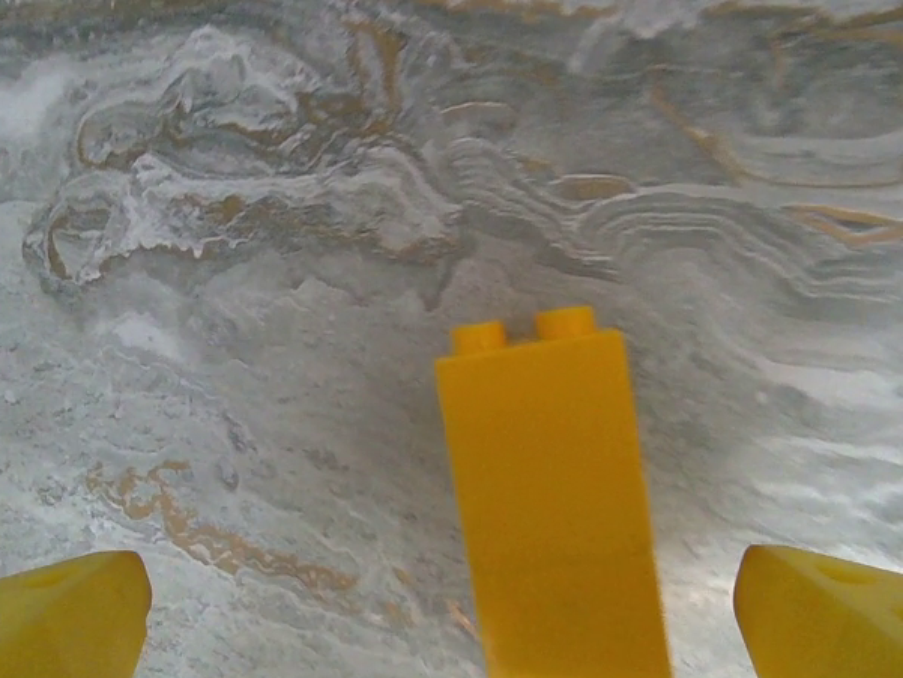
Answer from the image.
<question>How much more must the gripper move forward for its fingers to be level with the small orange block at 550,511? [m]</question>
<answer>About 0.014 m</answer>
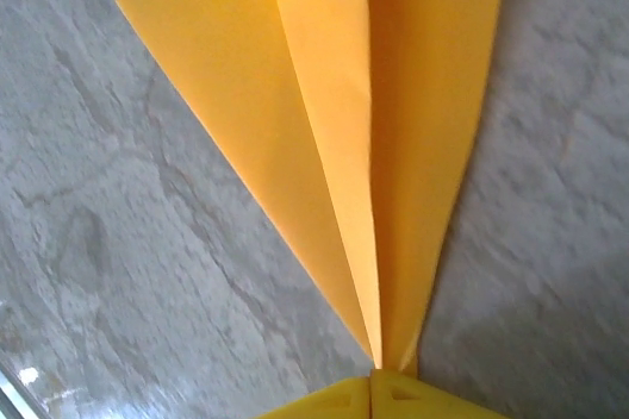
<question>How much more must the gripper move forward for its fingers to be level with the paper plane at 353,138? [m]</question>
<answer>About 0.019 m</answer>
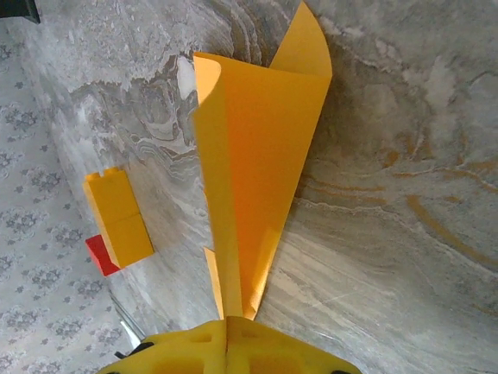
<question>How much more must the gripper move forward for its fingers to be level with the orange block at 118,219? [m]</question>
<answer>About 0.179 m</answer>
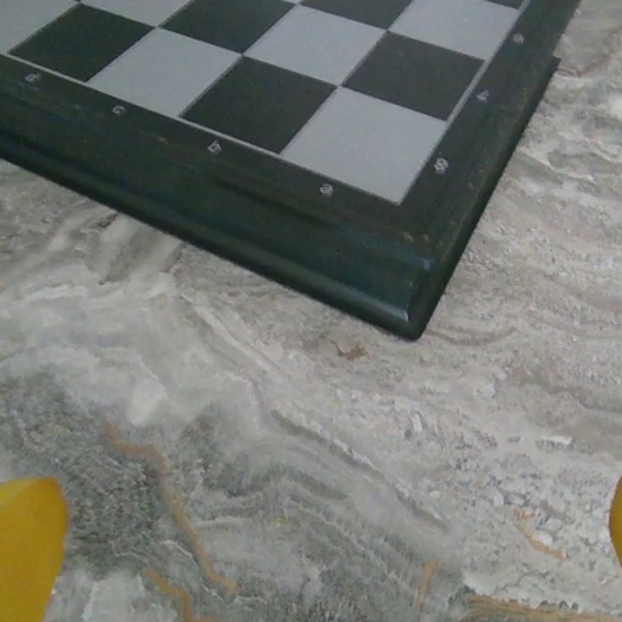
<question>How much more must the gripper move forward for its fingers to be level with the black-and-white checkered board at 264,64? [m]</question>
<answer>About 0.146 m</answer>
